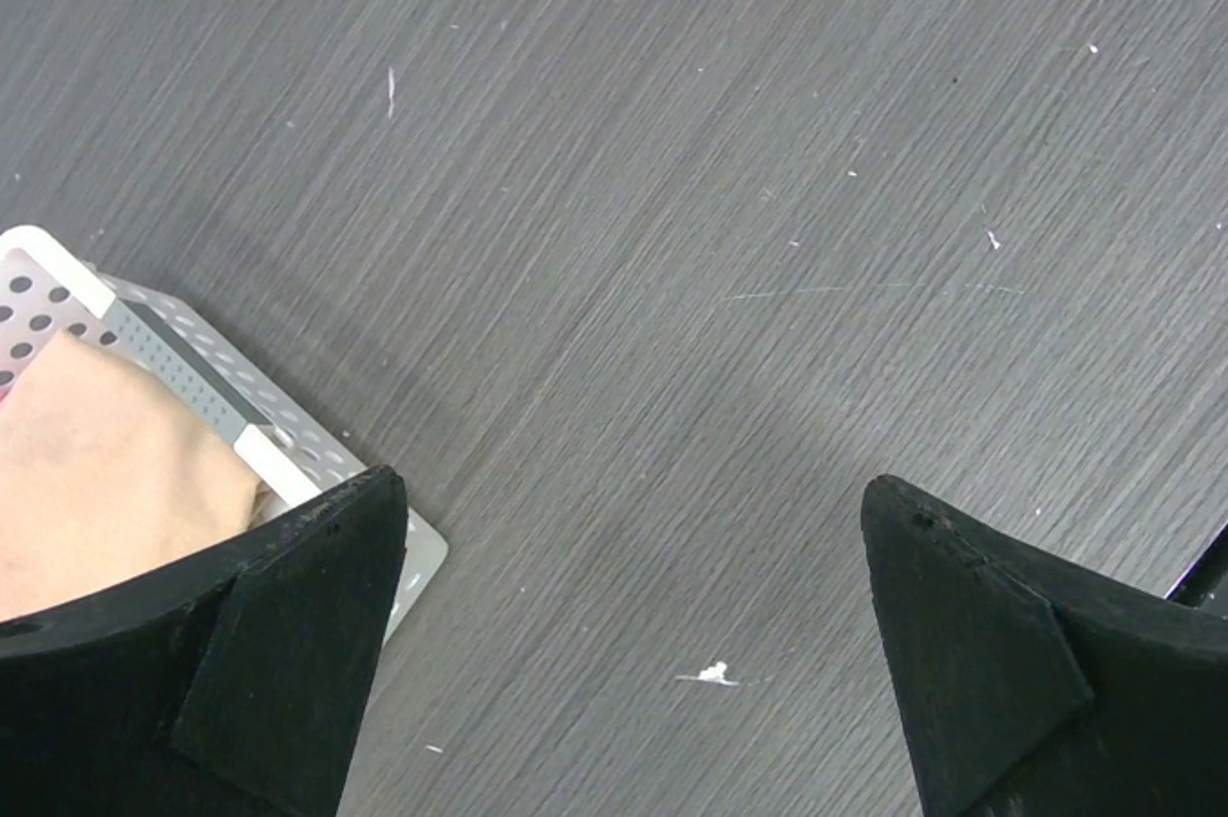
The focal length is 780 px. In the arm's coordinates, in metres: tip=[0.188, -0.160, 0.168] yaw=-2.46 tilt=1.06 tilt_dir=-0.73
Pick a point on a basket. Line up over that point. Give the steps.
Basket: pixel (33, 293)
Going straight down, the gripper lands at: (749, 500)
Gap right in the picture: about -0.281 m
Gap up in the picture: about 0.084 m
Picture right, in the arm's axes = (cos(yaw), sin(yaw)) = (cos(-2.46), sin(-2.46)) = (-0.777, -0.630)
Picture up, in the arm's axes = (-sin(yaw), cos(yaw)) = (0.630, -0.777)
Move = gap right * picture right + gap up * picture up = -0.281 * (-0.777, -0.630) + 0.084 * (0.630, -0.777) = (0.271, 0.112) m
New position = tip + move = (0.188, -0.160) + (0.271, 0.112) = (0.459, -0.048) m
Distance to move = sqrt(0.271^2 + 0.112^2) = 0.293 m
Lined up before moving (within 0.02 m)? 0.293 >= 0.02, so no
